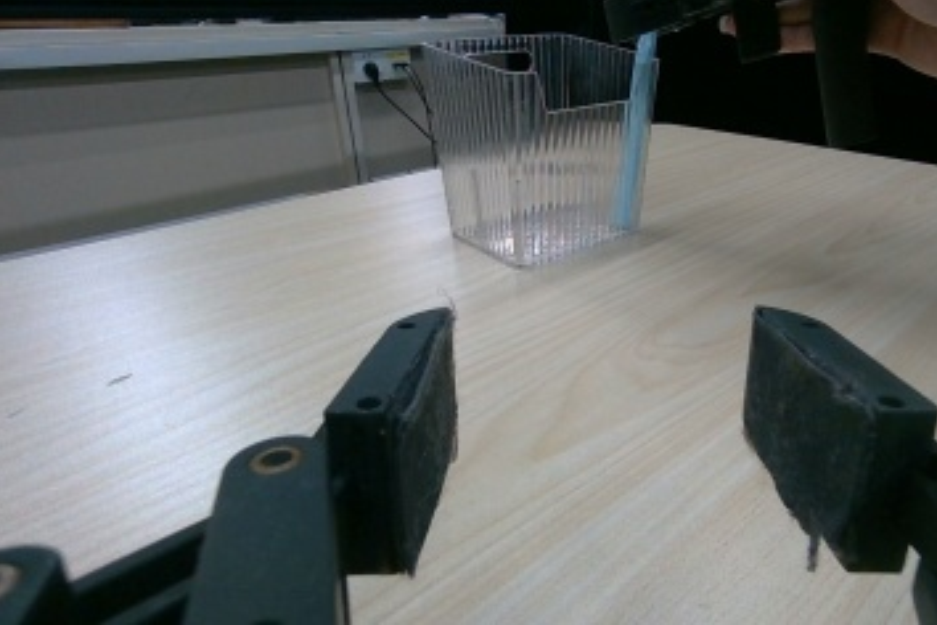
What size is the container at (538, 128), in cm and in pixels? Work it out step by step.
True span ≈ 12.3 cm
Edge pixels: (439, 156), (648, 141)
Span in the image = √((648 − 439)² + (156 − 141)²) = 210 px
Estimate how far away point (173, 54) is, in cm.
122.5
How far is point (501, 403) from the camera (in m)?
0.217
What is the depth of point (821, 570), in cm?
15.3
